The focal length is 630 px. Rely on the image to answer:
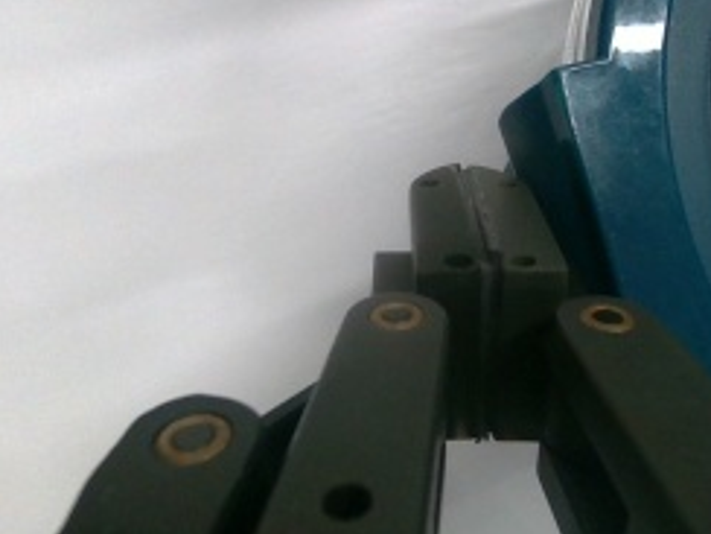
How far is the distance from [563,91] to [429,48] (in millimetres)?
64

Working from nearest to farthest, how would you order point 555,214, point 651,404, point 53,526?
1. point 651,404
2. point 555,214
3. point 53,526

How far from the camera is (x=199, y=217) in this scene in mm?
137

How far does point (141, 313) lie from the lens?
0.438ft

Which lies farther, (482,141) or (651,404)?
(482,141)

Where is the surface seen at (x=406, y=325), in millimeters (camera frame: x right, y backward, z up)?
(6, -77, -7)

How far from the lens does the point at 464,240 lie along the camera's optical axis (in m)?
0.090

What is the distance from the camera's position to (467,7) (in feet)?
0.492

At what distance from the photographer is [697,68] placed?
0.094m

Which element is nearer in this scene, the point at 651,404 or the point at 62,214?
the point at 651,404

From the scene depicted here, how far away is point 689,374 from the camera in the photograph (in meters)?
0.064

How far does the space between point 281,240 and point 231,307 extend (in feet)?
0.057

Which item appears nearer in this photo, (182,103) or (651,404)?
(651,404)

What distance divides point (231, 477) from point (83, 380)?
0.085 meters

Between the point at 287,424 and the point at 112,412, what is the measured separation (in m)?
0.073

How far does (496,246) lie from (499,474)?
7.1 centimetres

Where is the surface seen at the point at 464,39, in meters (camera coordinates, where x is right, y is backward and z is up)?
(0.027, -0.149, 0.055)

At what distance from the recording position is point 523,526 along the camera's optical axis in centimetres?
13.7

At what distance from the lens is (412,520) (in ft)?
0.167

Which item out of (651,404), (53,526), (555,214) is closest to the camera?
(651,404)

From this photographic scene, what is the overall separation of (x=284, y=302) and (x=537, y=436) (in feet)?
0.218

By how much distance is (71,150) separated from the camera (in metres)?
0.135

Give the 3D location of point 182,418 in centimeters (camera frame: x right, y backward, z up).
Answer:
(-1.7, -6.5, -1.5)
